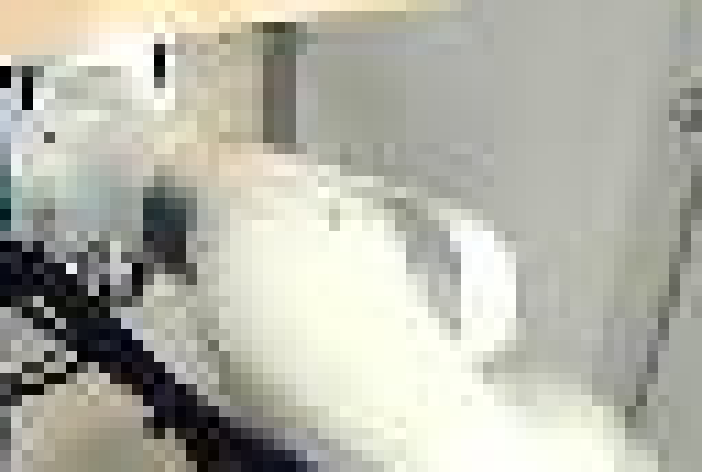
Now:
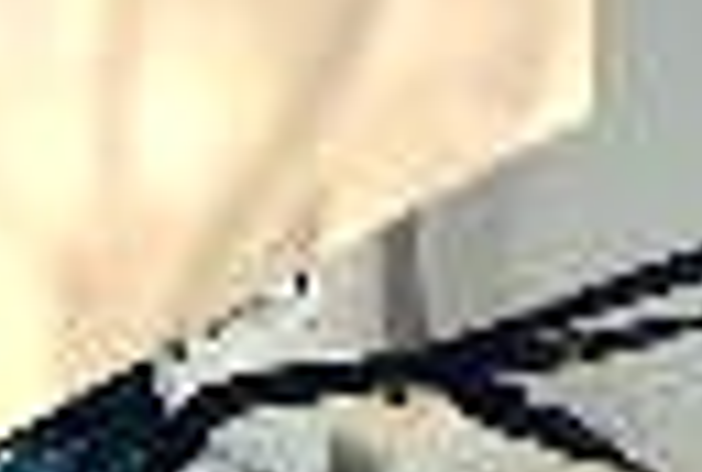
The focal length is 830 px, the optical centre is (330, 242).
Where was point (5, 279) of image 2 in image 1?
out of view
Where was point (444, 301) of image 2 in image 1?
hidden
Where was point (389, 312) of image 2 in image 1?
hidden
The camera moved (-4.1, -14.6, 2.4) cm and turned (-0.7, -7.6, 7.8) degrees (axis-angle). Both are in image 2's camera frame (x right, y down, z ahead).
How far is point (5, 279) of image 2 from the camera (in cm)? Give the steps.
Same point in image 1: out of view, so can't triangulate
Estimated depth: about 37.2 cm
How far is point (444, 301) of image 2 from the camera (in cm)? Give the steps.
Same point in image 1: hidden, so can't triangulate
Estimated depth: about 162.0 cm
